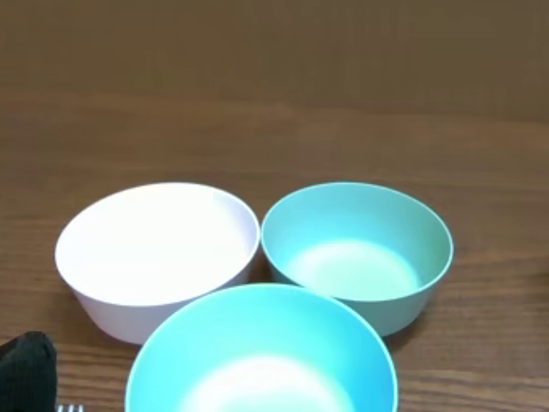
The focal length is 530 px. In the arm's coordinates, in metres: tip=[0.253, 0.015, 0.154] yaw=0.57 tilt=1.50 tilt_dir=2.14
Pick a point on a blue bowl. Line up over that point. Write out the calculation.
Blue bowl: pixel (260, 385)
Spot straight below the gripper: below the image
Offset right in the image ≈ -0.021 m
Offset up in the image ≈ 0.119 m
Image right, in the arm's axes = (cos(yaw), sin(yaw)) = (cos(0.57), sin(0.57)) = (0.842, 0.540)
Image up, in the arm's axes = (-sin(yaw), cos(yaw)) = (-0.540, 0.842)
Move = offset right × image right + offset up × image up = -0.021 × (0.842, 0.540) + 0.119 × (-0.540, 0.842) = (-0.082, 0.089) m
New position = tip + move = (0.253, 0.015) + (-0.082, 0.089) = (0.171, 0.104) m
Distance to move = √((-0.082)² + 0.089²) = 0.121 m
Lined up before moving (within 0.02 m)? 0.121 ≥ 0.02, so no
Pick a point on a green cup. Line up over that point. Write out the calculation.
Green cup: pixel (357, 243)
Spot straight below the gripper: below the image
Offset right in the image ≈ 0.037 m
Offset up in the image ≈ 0.243 m
Image right, in the arm's axes = (cos(yaw), sin(yaw)) = (cos(0.57), sin(0.57)) = (0.842, 0.540)
Image up, in the arm's axes = (-sin(yaw), cos(yaw)) = (-0.540, 0.842)
Move = offset right × image right + offset up × image up = 0.037 × (0.842, 0.540) + 0.243 × (-0.540, 0.842) = (-0.100, 0.225) m
New position = tip + move = (0.253, 0.015) + (-0.100, 0.225) = (0.153, 0.240) m
Distance to move = √((-0.100)² + 0.225²) = 0.246 m
Lined up before moving (within 0.02 m)? 0.246 ≥ 0.02, so no
